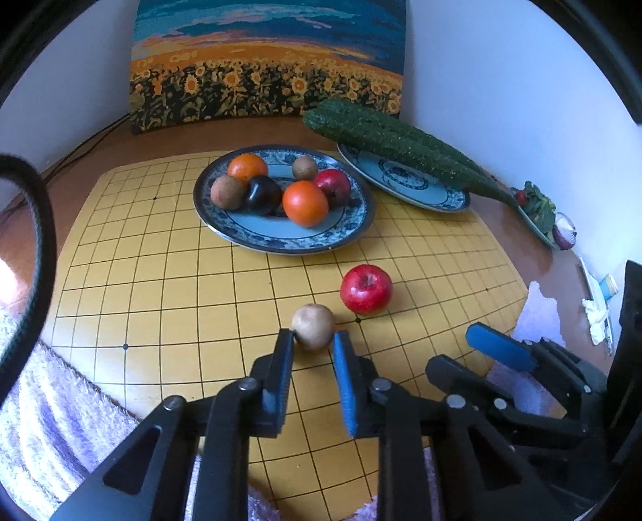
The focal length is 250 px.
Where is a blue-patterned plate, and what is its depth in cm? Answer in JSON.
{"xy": [273, 234], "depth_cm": 17.0}
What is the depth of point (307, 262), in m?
0.166
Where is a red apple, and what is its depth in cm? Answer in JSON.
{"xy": [366, 286], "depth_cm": 13.0}
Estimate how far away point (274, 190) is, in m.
0.166
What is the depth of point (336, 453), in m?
0.098
